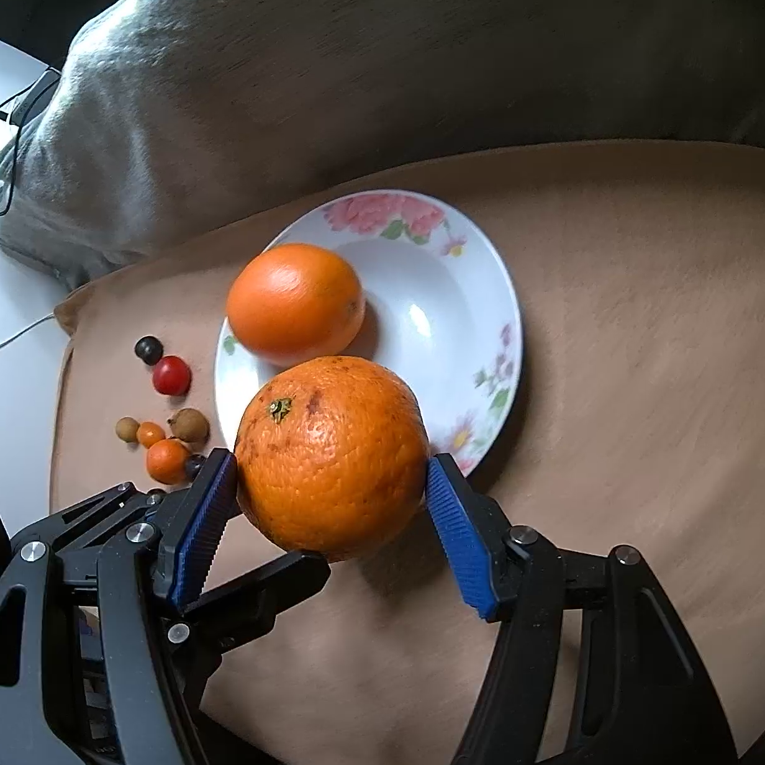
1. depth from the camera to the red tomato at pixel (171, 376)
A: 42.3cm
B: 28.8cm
B
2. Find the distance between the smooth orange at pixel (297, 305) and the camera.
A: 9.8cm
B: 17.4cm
B
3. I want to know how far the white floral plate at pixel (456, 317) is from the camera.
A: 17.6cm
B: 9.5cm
A
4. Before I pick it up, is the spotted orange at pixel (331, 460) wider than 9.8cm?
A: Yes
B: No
B
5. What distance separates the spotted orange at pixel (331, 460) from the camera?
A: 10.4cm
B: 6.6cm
A
